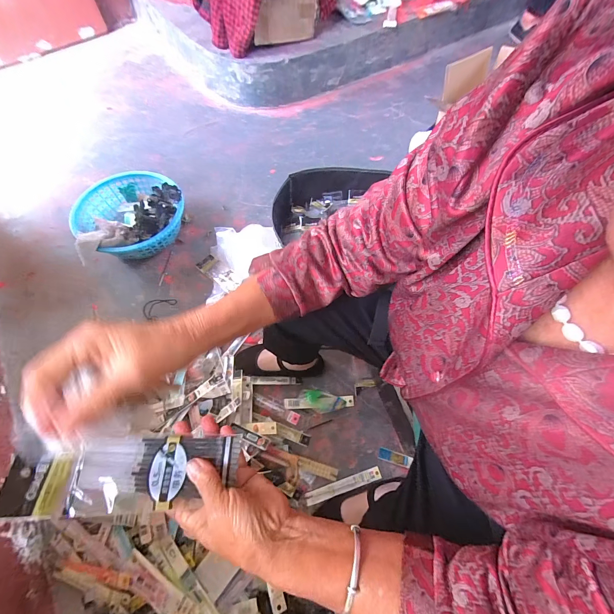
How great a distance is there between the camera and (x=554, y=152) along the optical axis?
15.0 centimetres

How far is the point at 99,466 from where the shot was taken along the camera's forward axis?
258 millimetres

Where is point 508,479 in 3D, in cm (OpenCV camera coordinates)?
(15.1, 13.0, 22.0)

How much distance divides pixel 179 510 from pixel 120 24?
2531 mm

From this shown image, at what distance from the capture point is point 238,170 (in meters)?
1.16

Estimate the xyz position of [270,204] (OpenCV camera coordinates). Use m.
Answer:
(-0.135, -0.380, 1.081)

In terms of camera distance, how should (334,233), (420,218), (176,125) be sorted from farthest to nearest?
1. (176,125)
2. (334,233)
3. (420,218)

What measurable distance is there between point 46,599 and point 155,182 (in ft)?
3.58

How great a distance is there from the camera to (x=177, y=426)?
0.28m

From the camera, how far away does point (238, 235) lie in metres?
0.94

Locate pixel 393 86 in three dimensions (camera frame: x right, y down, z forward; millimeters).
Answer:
(458, -1168, 1548)

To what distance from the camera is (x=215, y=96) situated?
4.561 ft

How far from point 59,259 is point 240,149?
0.78m

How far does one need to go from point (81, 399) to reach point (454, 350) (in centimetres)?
28.5

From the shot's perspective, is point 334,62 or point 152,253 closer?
point 152,253

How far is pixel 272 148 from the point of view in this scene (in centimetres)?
122.7

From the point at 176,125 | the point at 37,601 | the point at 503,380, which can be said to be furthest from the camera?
the point at 176,125

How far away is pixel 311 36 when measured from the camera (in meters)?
1.37

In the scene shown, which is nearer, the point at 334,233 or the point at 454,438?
the point at 454,438

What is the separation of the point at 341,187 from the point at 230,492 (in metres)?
0.91

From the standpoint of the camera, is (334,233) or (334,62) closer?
(334,233)

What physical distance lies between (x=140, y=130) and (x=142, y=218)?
747 mm

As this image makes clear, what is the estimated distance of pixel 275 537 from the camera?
0.24m
